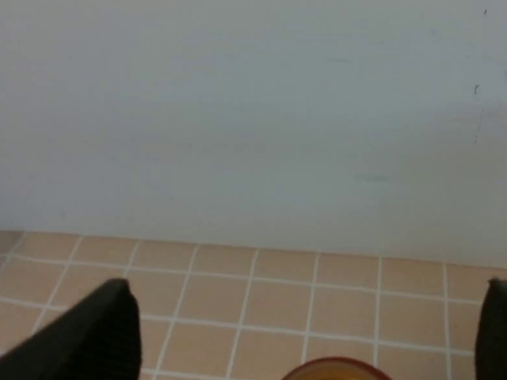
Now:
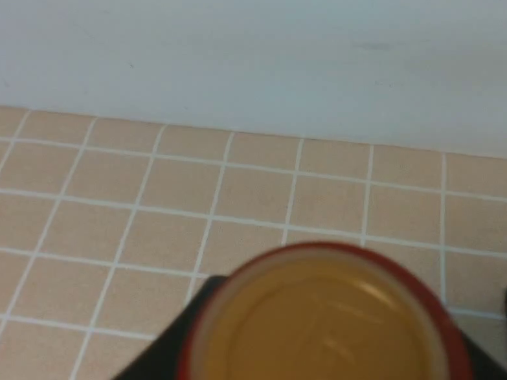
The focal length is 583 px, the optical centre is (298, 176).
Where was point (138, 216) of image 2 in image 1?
[176, 328]
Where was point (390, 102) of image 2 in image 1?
[393, 222]
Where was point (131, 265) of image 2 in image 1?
[170, 372]
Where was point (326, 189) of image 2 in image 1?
[341, 299]
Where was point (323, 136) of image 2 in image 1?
[336, 251]
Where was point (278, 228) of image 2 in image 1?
[299, 335]
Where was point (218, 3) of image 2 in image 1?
[247, 147]
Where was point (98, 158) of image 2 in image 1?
[141, 276]
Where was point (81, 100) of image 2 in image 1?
[128, 225]
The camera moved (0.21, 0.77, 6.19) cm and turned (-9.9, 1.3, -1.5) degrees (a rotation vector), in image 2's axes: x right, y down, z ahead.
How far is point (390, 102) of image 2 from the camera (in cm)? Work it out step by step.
In image 1: (393, 222)
Lens distortion: small
Corrected for the turn = (393, 222) rotated by (9.9, -1.3, 1.5) degrees = (380, 123)
Parallax in y = 123 − 102 = 21 px
Pixels from centre = 123 − 176 = -53 px
Depth = (focal length × move down − pixels from centre × move ahead) ÷ parallax = (583 × 0.77 − (-53) × 6.19) ÷ 21 = (448.91 − (-328.07)) ÷ 21 = 776.98 ÷ 21 = 37.0 cm
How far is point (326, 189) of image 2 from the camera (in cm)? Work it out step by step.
In image 1: (341, 299)
Lens distortion: small
Corrected for the turn = (341, 299) rotated by (9.9, -1.3, 1.5) degrees = (325, 197)
Parallax in y = 197 − 189 = 8 px, too small to triangulate
Depth by eye ≈ 38.5 cm
